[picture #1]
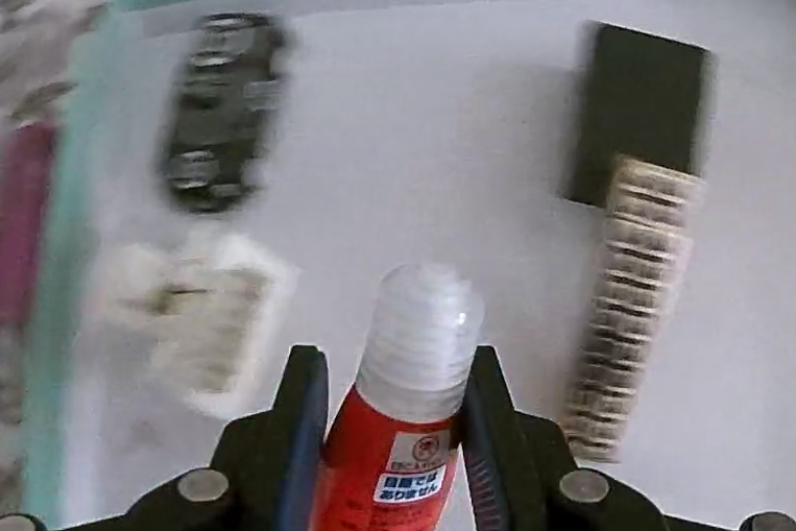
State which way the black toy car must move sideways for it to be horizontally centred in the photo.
right
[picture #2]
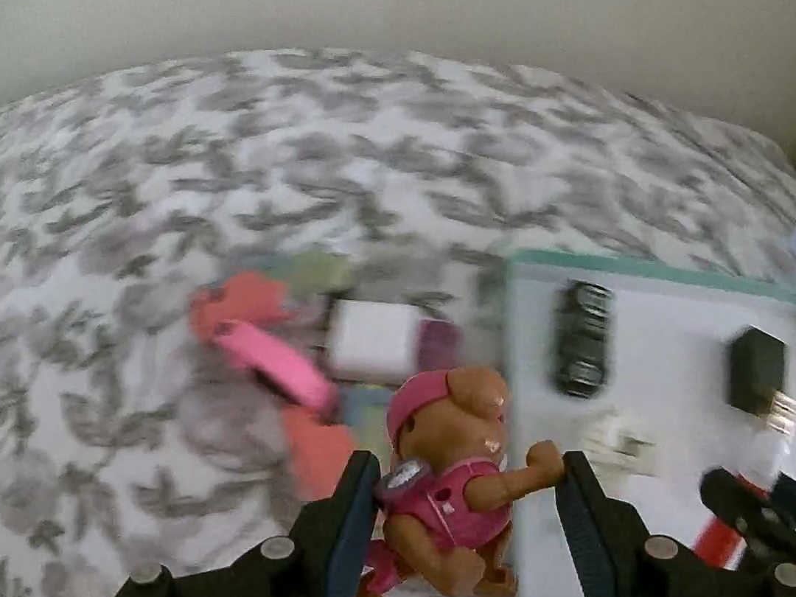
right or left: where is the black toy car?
right
